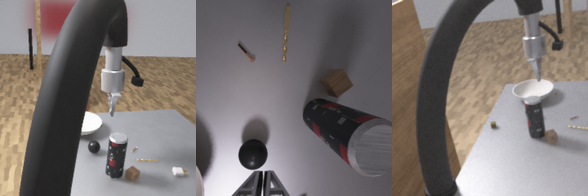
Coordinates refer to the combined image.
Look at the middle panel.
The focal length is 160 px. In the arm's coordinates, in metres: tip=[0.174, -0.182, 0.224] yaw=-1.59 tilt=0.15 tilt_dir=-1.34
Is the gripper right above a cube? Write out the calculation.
Cube: at (336, 82)
Going straight down, the gripper lands at: (257, 119)
Gap right in the image ≈ 0.115 m
Gap up in the image ≈ 0.056 m
Image right, in the arm's axes = (cos(yaw), sin(yaw)) = (cos(-1.59), sin(-1.59)) = (-0.019, -1.000)
Image up, in the arm's axes = (-sin(yaw), cos(yaw)) = (1.000, -0.019)
Move = gap right × image right + gap up × image up = 0.115 × (-0.019, -1.000) + 0.056 × (1.000, -0.019) = (0.054, -0.116) m
New position = tip + move = (0.174, -0.182) + (0.054, -0.116) = (0.228, -0.298) m
Length of the move = √(0.054² + (-0.116)²) = 0.128 m
Lined up (within 0.02 m)? 0.128 ≥ 0.02, so no
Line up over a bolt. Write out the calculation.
Bolt: at (246, 53)
Going straight down, the gripper lands at: (257, 119)
Gap right in the image ≈ -0.012 m
Gap up in the image ≈ 0.100 m
Image right, in the arm's axes = (cos(yaw), sin(yaw)) = (cos(-1.59), sin(-1.59)) = (-0.019, -1.000)
Image up, in the arm's axes = (-sin(yaw), cos(yaw)) = (1.000, -0.019)
Move = gap right × image right + gap up × image up = -0.012 × (-0.019, -1.000) + 0.100 × (1.000, -0.019) = (0.100, 0.010) m
New position = tip + move = (0.174, -0.182) + (0.100, 0.010) = (0.274, -0.172) m
Length of the move = √(0.100² + 0.010²) = 0.100 m
Lined up before the move (within 0.02 m)? 0.100 ≥ 0.02, so no
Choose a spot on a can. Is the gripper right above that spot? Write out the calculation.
Can: at (355, 136)
Going straight down, the gripper lands at: (257, 119)
Gap right in the image ≈ 0.078 m
Gap up in the image ≈ 0.016 m, ignoring height (the point only appears below the landing spot because of the viewpoint)
Image right, in the arm's axes = (cos(yaw), sin(yaw)) = (cos(-1.59), sin(-1.59)) = (-0.019, -1.000)
Image up, in the arm's axes = (-sin(yaw), cos(yaw)) = (1.000, -0.019)
Move = gap right × image right + gap up × image up = 0.078 × (-0.019, -1.000) + 0.016 × (1.000, -0.019) = (0.015, -0.078) m
New position = tip + move = (0.174, -0.182) + (0.015, -0.078) = (0.189, -0.260) m
Length of the move = √(0.015² + (-0.078)²) = 0.079 m
Lined up (within 0.02 m)? 0.079 ≥ 0.02, so no
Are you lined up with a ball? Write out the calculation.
Ball: at (252, 154)
Going straight down, the gripper lands at: (257, 119)
Gap right in the image ≈ -0.008 m
Gap up in the image ≈ -0.038 m
Image right, in the arm's axes = (cos(yaw), sin(yaw)) = (cos(-1.59), sin(-1.59)) = (-0.019, -1.000)
Image up, in the arm's axes = (-sin(yaw), cos(yaw)) = (1.000, -0.019)
Move = gap right × image right + gap up × image up = -0.008 × (-0.019, -1.000) + (-0.038) × (1.000, -0.019) = (-0.038, 0.009) m
New position = tip + move = (0.174, -0.182) + (-0.038, 0.009) = (0.136, -0.173) m
Length of the move = √((-0.038)² + 0.009²) = 0.039 m
Lined up (within 0.02 m)? 0.039 ≥ 0.02, so no
